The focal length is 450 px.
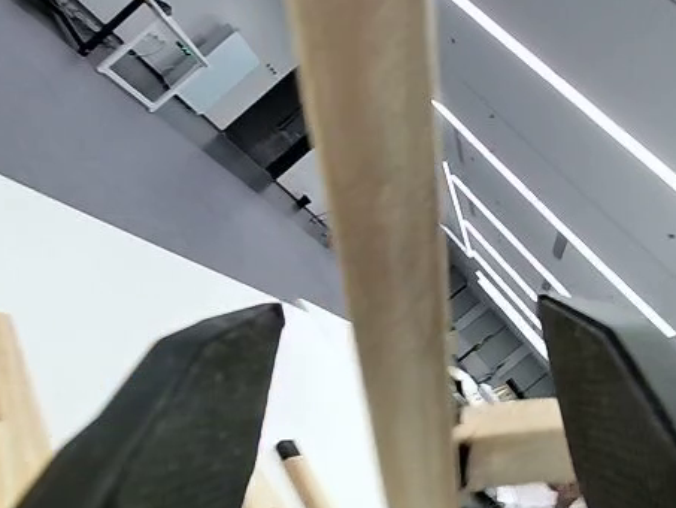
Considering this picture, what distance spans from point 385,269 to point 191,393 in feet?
0.151

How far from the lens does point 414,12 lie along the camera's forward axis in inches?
3.09

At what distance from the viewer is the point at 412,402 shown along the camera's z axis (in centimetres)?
11.1

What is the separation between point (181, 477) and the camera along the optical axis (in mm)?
61

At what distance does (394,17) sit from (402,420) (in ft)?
0.295

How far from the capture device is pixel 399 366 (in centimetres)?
10.8

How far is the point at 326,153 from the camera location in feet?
0.285

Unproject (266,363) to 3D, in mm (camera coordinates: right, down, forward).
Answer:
(-14, 22, 89)

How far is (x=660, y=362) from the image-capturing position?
0.059m

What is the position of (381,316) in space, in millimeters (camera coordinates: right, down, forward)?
(10, 14, 99)

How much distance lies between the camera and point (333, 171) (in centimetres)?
8.8

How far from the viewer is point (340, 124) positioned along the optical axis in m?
0.085

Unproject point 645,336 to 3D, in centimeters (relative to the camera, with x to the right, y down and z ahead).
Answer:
(4.6, 1.2, 6.4)

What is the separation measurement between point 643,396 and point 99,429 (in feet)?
0.230

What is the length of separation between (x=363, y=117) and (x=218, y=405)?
5.6 cm

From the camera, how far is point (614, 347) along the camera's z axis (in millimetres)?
63
